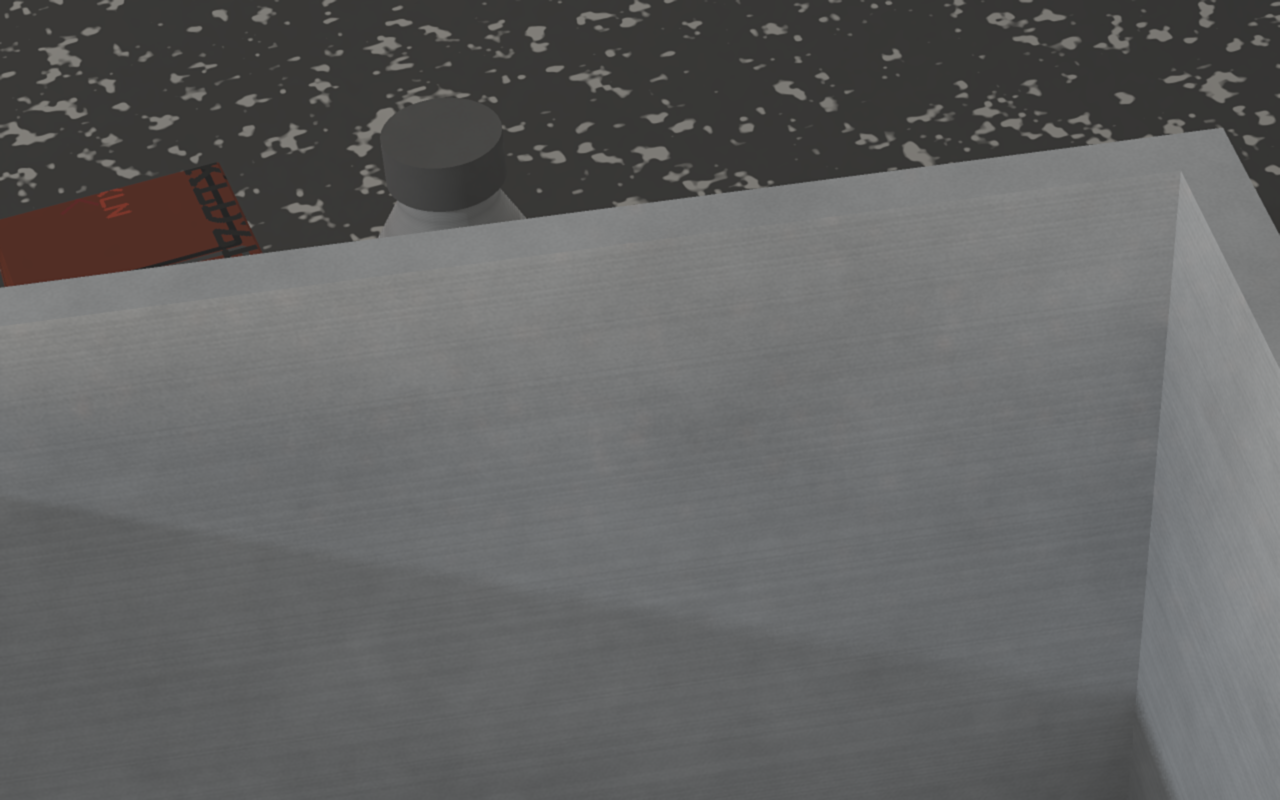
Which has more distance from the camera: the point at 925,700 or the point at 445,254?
point at 925,700

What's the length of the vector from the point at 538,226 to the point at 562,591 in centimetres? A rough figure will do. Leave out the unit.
10

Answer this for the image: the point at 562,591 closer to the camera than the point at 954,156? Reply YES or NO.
YES

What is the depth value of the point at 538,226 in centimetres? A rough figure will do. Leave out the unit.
62

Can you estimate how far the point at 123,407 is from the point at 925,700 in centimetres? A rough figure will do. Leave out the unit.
22

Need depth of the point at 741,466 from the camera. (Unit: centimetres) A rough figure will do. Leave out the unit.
66

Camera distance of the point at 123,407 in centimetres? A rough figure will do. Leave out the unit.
62

